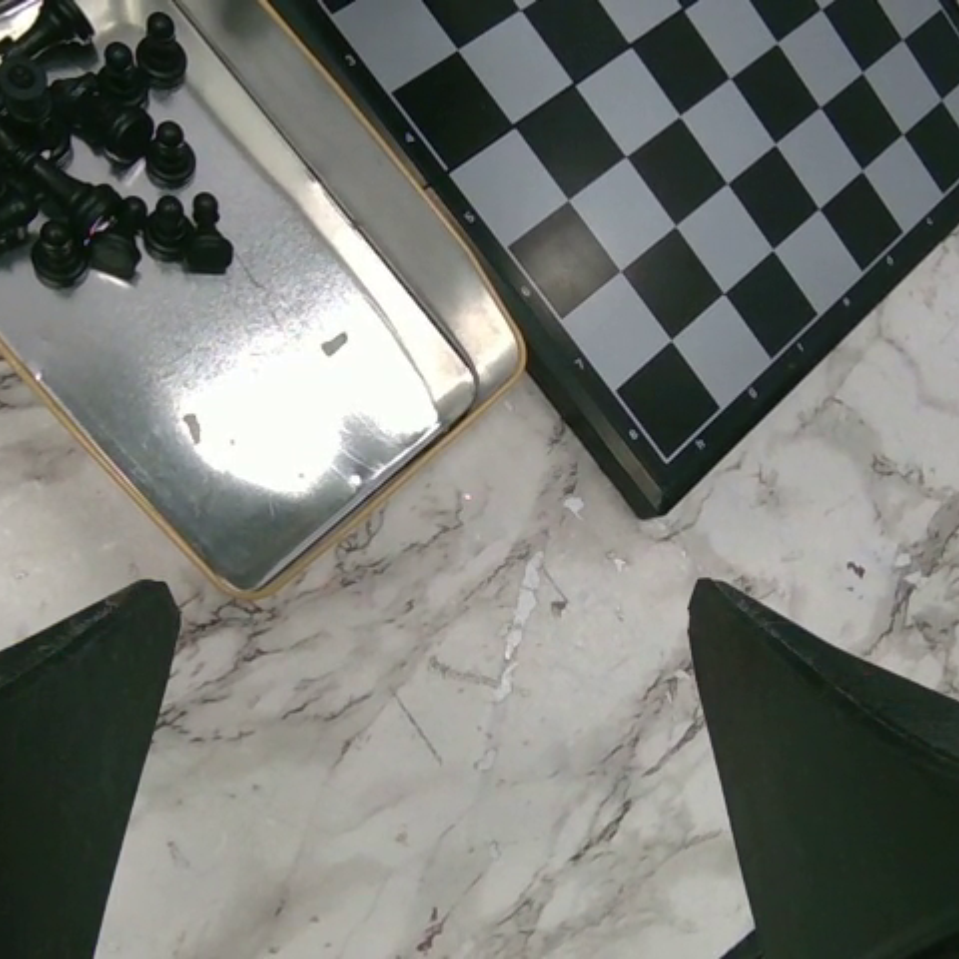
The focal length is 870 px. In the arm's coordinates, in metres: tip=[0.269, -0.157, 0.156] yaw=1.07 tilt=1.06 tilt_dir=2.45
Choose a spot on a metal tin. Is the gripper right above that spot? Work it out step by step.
Metal tin: at (276, 380)
Where the gripper would land: (305, 614)
Error right in the picture ≈ -0.013 m
Error up in the picture ≈ 0.075 m
Picture right, in the arm's axes = (cos(yaw), sin(yaw)) = (cos(1.07), sin(1.07)) = (0.480, 0.877)
Picture up, in the arm's axes = (-sin(yaw), cos(yaw)) = (-0.877, 0.480)
Move = error right × picture right + error up × picture up = -0.013 × (0.480, 0.877) + 0.075 × (-0.877, 0.480) = (-0.072, 0.025) m
Target = tip + move = (0.269, -0.157) + (-0.072, 0.025) = (0.197, -0.132) m
Length of the move = √((-0.072)² + 0.025²) = 0.076 m
Lined up (within 0.02 m)? 0.076 ≥ 0.02, so no
